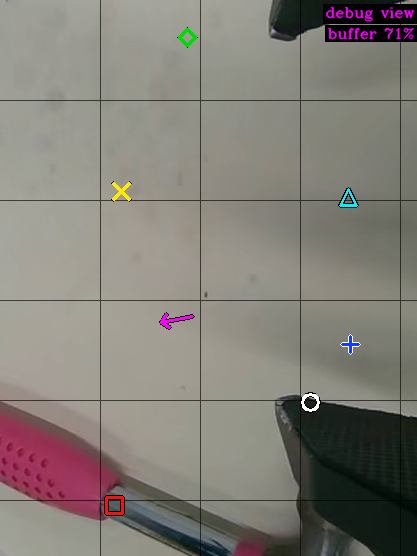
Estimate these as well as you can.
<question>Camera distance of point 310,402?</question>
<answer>0.099m</answer>
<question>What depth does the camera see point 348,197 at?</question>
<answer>0.139m</answer>
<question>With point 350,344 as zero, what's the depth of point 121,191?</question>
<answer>0.026m</answer>
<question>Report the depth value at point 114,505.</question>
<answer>0.167m</answer>
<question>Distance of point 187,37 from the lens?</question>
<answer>0.155m</answer>
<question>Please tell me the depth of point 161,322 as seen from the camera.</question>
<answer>0.168m</answer>
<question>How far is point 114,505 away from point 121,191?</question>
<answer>0.096m</answer>
